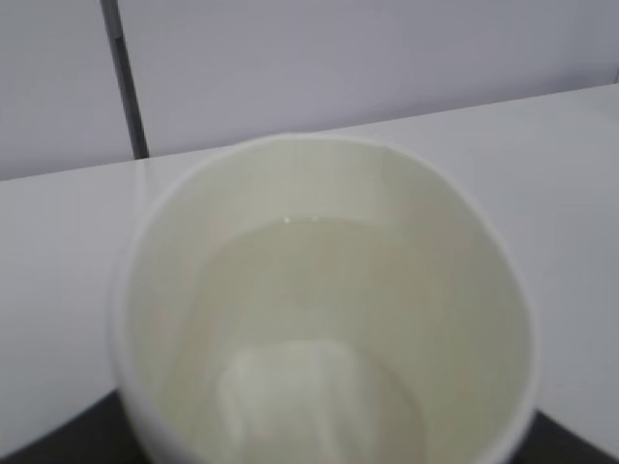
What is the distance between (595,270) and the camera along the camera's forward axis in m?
0.20

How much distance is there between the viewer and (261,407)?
0.14 meters

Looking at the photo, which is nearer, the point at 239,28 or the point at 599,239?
the point at 599,239

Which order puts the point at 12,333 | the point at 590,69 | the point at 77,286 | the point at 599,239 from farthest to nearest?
the point at 590,69
the point at 599,239
the point at 77,286
the point at 12,333

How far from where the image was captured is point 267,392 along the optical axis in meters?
0.15

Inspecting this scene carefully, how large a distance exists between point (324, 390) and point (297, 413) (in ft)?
0.04

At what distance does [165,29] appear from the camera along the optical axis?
0.828 ft

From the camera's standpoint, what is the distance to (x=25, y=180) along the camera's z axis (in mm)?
260

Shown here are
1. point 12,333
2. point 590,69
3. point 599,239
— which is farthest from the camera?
point 590,69

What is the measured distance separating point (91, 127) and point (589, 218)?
0.870ft

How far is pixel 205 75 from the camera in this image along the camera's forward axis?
274mm

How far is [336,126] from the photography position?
32.7 centimetres

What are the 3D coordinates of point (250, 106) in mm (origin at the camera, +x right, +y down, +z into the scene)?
(-37, -68, 295)

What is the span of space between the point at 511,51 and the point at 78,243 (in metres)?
0.31

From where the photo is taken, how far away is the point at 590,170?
0.27 meters

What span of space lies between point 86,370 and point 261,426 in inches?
2.49

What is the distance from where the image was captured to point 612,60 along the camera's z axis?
0.39 metres

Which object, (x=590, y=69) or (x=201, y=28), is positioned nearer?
(x=201, y=28)

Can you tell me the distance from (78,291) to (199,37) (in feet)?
0.49

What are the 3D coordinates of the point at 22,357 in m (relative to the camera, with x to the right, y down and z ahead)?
(-0.097, 0.048, 0.163)

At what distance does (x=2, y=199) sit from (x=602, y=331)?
0.904ft

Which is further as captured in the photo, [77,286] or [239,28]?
[239,28]

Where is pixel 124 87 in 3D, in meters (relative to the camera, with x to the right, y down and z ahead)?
(-0.102, -0.071, 0.263)
